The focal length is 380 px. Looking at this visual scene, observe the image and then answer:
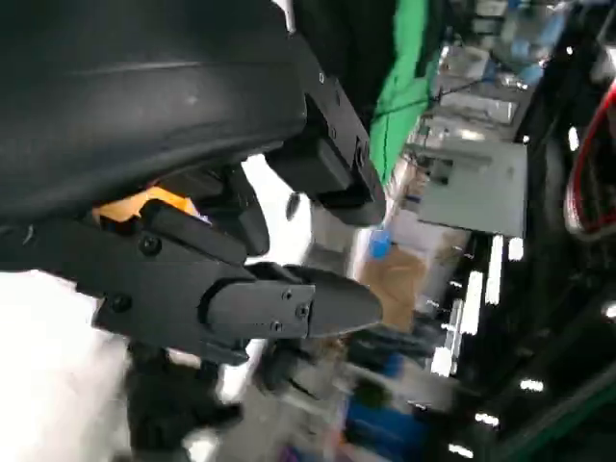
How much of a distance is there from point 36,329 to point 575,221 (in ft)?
10.75

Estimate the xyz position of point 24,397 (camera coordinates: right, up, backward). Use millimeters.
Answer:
(-199, -115, -259)

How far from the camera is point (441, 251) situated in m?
4.36

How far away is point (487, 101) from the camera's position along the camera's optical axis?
469.4cm

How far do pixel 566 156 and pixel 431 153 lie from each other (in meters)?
2.72

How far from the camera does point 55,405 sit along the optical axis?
0.936ft

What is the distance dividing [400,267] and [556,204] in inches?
101.46

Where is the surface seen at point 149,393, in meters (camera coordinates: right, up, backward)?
(-0.145, -0.143, -0.333)

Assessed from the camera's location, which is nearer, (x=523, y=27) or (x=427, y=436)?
(x=523, y=27)

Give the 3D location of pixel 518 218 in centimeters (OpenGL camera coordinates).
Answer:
(61.1, 4.0, -112.2)

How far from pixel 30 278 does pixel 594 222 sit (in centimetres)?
320.8

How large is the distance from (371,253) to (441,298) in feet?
10.78

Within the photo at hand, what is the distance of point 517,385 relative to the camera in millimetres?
2980

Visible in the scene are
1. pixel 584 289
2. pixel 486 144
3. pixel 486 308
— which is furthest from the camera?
pixel 486 308

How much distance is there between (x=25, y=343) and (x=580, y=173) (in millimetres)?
3556

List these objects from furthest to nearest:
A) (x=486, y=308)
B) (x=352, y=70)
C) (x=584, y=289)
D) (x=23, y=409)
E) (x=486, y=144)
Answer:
(x=486, y=308) → (x=584, y=289) → (x=486, y=144) → (x=352, y=70) → (x=23, y=409)

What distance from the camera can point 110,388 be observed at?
34.2 centimetres

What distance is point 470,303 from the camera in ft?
13.57

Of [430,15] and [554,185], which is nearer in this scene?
[430,15]

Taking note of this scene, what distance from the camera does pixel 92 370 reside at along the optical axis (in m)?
0.32

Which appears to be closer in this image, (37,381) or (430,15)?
(37,381)

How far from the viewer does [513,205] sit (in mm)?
1164

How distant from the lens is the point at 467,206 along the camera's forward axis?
4.029 ft
